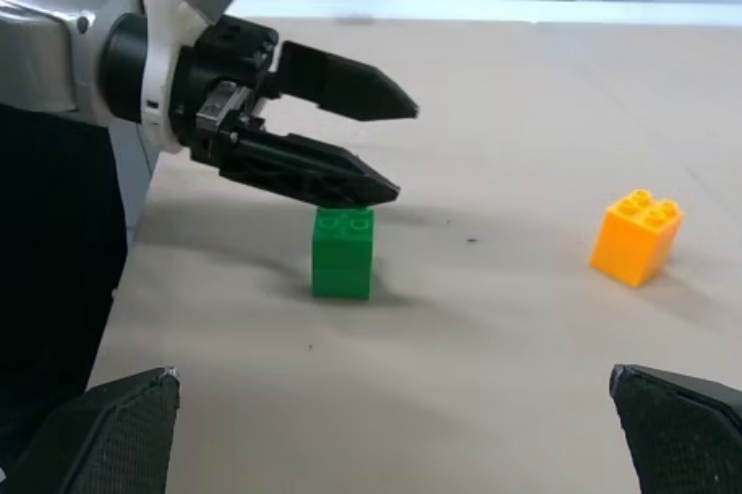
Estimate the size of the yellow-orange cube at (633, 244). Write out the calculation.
True size ~ 4.9 cm
Edges: (620, 280), (652, 197)
Size in pixels = sqrt((652 - 620)**2 + (280 - 197)**2) = 89 px
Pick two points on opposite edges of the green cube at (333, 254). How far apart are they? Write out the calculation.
True size ~ 3.0 cm
Edges: (311, 254), (371, 254)
Size in pixels = 371 - 311 = 60 px
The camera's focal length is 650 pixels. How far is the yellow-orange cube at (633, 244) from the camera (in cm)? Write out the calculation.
Distance from the camera = focal length * true size / size in pixels = 650 * 4.9 / 89 = 35.8 cm
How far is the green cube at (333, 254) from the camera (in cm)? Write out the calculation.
Distance from the camera = focal length * true size / size in pixels = 650 * 3.0 / 60 = 32.5 cm
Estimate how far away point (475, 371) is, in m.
0.29
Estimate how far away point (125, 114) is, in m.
0.30
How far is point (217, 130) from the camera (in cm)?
28.0
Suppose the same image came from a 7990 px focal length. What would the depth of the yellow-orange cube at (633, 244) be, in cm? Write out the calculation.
Distance from the camera = focal length * true size / size in pixels = 7990 * 4.9 / 89 = 439.9 cm
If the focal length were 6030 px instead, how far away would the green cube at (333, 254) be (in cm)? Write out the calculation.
Distance from the camera = focal length * true size / size in pixels = 6030 * 3.0 / 60 = 301.5 cm
